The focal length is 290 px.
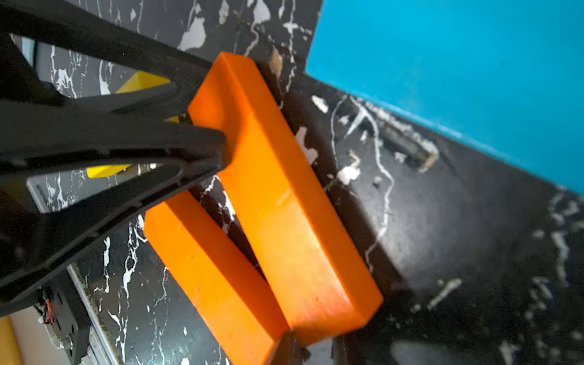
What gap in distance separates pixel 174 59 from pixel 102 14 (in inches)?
5.11

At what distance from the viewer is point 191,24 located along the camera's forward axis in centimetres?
13.1

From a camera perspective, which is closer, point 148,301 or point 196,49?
point 196,49

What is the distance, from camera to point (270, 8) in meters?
0.10

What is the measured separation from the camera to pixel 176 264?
0.453ft

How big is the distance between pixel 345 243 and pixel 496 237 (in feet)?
0.13

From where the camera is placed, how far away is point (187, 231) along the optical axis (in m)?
0.13

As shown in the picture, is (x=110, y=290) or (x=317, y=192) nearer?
(x=317, y=192)

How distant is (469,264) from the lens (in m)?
0.07

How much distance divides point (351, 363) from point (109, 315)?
0.24 meters

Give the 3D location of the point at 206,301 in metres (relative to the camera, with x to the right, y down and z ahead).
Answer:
(-0.035, 0.046, 0.126)

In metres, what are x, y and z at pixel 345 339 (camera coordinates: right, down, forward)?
(0.016, 0.042, 0.083)

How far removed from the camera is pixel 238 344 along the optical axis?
115 mm

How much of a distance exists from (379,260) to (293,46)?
0.231 feet

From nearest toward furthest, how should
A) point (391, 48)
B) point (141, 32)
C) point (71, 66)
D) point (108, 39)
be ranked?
point (391, 48) → point (108, 39) → point (141, 32) → point (71, 66)

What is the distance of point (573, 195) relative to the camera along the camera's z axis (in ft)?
0.18

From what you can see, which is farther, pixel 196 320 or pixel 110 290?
pixel 110 290

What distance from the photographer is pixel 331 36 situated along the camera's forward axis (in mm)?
71

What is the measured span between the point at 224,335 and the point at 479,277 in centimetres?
9.6

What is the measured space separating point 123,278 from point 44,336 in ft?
0.99

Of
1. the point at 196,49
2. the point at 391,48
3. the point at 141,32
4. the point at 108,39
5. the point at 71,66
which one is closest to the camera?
the point at 391,48

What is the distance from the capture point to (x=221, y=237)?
13.2 cm

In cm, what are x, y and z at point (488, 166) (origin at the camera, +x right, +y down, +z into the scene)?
(4.7, -0.4, 6.5)
